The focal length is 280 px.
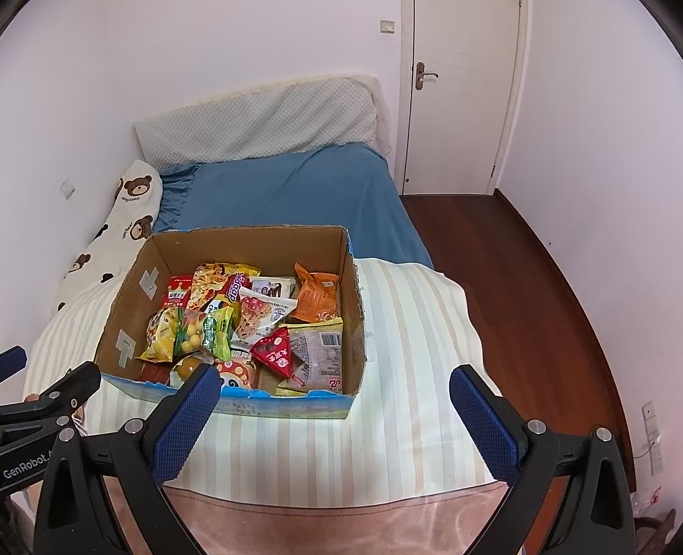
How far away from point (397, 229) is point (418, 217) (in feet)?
2.81

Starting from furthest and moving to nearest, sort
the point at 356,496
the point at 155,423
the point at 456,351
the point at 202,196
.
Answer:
1. the point at 202,196
2. the point at 456,351
3. the point at 356,496
4. the point at 155,423

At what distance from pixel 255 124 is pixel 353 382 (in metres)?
1.49

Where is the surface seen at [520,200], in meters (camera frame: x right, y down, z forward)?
(1.272, -0.556, 1.628)

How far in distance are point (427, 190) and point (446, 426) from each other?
72.75 inches

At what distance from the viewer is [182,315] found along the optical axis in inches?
13.01

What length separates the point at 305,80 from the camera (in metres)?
1.20

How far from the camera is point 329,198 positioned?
1109 mm

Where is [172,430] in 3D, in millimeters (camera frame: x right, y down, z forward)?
(-52, 47, 65)

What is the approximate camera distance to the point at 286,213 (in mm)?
1076

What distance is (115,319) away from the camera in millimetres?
273

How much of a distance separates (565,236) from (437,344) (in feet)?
5.05

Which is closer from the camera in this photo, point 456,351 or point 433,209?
point 456,351

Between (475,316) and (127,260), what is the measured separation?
160.2 cm

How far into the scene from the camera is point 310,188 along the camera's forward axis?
117.3 centimetres

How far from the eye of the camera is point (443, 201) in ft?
6.12

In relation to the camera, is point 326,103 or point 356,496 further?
point 326,103

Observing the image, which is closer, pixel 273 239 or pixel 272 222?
pixel 273 239

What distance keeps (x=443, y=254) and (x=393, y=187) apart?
0.56 meters

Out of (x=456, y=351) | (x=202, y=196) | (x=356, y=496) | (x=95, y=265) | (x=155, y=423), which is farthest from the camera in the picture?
(x=202, y=196)

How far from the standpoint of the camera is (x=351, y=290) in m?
0.34

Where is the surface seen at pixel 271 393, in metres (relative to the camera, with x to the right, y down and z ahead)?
(-0.087, 0.144, 0.318)

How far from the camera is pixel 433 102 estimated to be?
4.478ft
